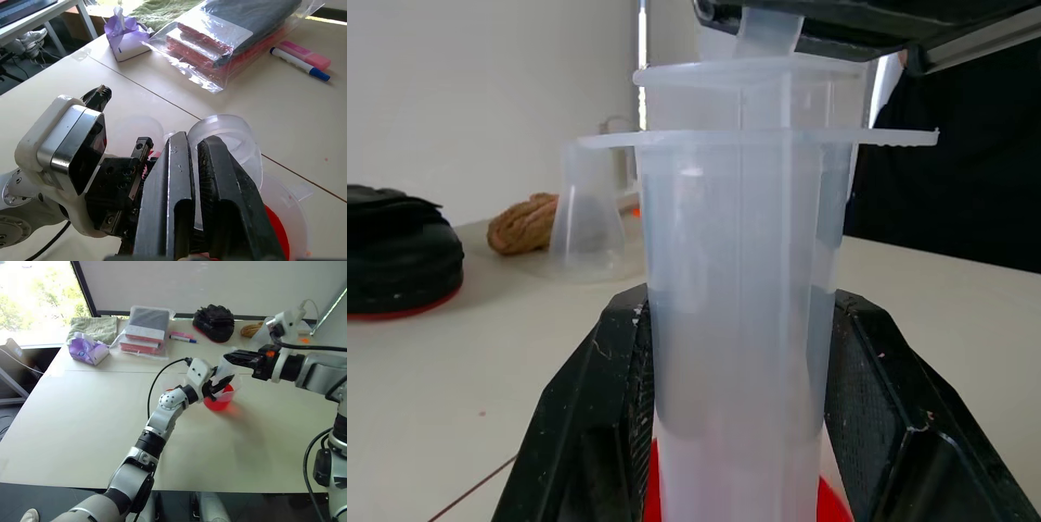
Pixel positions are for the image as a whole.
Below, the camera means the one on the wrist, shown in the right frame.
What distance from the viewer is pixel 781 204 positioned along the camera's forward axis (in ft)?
0.23

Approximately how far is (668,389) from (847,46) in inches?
2.86

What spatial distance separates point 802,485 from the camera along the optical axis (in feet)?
0.29

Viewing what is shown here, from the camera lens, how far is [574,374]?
66 mm

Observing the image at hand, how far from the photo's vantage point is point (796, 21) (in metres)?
0.07

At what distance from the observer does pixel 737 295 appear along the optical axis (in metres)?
0.07

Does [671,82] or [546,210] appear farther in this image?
[546,210]

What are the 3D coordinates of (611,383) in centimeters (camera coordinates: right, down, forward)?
(-1.2, 1.8, 6.3)

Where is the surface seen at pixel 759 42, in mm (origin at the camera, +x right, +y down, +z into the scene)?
(11, -37, 69)

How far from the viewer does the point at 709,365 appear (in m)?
0.08

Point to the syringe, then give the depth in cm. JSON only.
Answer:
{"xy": [737, 272], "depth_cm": 7.4}

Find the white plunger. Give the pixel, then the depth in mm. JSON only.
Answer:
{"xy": [764, 31], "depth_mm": 68}

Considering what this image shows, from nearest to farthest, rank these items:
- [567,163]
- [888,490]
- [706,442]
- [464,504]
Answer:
[888,490], [706,442], [464,504], [567,163]

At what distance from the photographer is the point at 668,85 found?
0.07 m

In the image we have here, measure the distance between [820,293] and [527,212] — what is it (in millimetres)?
455

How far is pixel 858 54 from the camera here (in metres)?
0.08

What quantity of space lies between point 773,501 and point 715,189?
66 mm

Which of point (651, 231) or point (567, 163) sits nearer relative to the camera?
point (651, 231)
